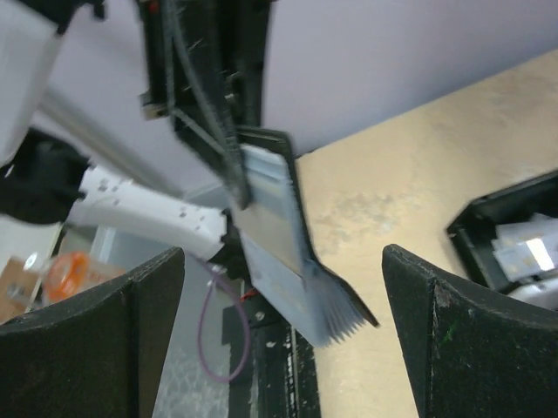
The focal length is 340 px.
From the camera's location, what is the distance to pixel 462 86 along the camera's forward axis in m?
0.67

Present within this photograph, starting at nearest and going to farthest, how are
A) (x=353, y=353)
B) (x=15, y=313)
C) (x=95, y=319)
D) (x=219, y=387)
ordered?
(x=95, y=319) < (x=353, y=353) < (x=219, y=387) < (x=15, y=313)

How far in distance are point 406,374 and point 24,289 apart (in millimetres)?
2918

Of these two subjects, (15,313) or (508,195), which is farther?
(15,313)

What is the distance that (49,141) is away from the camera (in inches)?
15.39

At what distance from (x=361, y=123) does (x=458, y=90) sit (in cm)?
19.3

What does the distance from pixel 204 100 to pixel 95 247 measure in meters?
0.90

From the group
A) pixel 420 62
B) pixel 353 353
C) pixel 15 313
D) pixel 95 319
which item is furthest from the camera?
pixel 15 313

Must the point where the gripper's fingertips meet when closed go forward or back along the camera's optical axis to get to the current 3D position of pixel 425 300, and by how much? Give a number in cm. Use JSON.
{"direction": "back", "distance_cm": 4.5}

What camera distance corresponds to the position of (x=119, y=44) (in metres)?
0.56

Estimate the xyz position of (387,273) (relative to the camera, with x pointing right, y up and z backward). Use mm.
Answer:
(43, -25, -143)

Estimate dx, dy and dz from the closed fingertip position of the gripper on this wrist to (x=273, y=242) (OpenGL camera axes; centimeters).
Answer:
(-0.6, -0.2, -6.1)

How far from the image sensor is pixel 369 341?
1.571 feet

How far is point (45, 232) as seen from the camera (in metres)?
2.68

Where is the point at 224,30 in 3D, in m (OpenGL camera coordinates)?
(-0.033, 0.101, -0.186)

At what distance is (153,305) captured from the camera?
0.379 feet

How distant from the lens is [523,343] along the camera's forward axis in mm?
61

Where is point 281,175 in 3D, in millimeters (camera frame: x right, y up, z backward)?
(-2, 19, -171)

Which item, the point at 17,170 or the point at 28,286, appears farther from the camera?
the point at 28,286

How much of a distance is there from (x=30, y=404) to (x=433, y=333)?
0.322 feet

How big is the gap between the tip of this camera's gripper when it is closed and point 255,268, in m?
0.12

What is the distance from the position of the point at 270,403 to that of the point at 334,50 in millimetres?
587

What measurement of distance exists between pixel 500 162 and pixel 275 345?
0.45 meters

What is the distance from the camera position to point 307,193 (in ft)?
2.24

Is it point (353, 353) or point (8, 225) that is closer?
point (353, 353)

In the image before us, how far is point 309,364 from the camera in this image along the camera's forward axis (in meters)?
0.50

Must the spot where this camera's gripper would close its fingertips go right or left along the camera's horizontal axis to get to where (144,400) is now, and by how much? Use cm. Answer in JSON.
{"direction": "left", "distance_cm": 4.3}
